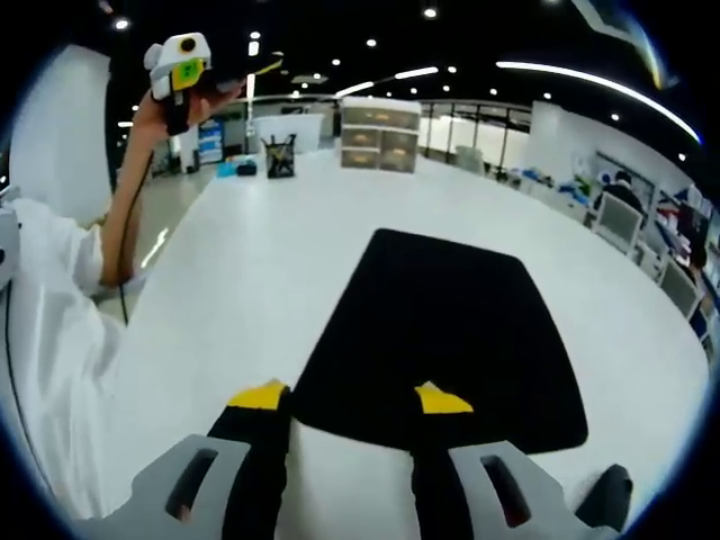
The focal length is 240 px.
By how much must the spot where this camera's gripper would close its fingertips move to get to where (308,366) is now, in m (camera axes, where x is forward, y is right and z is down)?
(0.009, -0.039, -0.002)

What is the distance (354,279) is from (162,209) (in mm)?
4766

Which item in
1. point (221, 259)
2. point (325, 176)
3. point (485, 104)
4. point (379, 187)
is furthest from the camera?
point (485, 104)

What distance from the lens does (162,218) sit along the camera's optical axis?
287.1cm

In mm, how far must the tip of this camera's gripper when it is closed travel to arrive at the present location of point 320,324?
57

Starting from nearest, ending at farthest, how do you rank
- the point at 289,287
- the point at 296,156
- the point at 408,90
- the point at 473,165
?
1. the point at 289,287
2. the point at 296,156
3. the point at 473,165
4. the point at 408,90

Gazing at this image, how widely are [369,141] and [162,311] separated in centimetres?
66.5

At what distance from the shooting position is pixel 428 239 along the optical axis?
0.294 m

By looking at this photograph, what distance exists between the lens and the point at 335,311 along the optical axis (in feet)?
0.584

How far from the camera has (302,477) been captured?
8.0cm

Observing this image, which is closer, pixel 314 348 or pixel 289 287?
pixel 314 348

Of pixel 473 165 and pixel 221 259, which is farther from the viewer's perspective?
pixel 473 165

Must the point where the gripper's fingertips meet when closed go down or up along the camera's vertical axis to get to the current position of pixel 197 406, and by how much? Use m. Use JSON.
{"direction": "down", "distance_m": 0.019}

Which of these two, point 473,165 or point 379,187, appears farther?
point 473,165

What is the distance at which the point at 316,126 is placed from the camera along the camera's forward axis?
44.61 inches

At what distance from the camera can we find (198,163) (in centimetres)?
527.5

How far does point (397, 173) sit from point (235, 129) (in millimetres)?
7101

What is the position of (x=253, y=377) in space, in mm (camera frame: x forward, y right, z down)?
(125, -61, 59)

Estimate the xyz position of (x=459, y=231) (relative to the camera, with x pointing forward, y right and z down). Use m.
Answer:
(0.330, 0.158, -0.072)

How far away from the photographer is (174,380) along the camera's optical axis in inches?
4.39

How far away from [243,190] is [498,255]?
1.729 feet

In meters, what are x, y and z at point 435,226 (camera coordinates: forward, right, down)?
(0.334, 0.121, -0.077)

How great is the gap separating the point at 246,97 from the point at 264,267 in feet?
24.897

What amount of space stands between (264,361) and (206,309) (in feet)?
0.258

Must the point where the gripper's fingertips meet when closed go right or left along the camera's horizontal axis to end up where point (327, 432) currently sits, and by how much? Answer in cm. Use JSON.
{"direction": "left", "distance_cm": 2.5}

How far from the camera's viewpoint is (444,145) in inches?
201.37

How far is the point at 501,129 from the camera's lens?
3882 millimetres
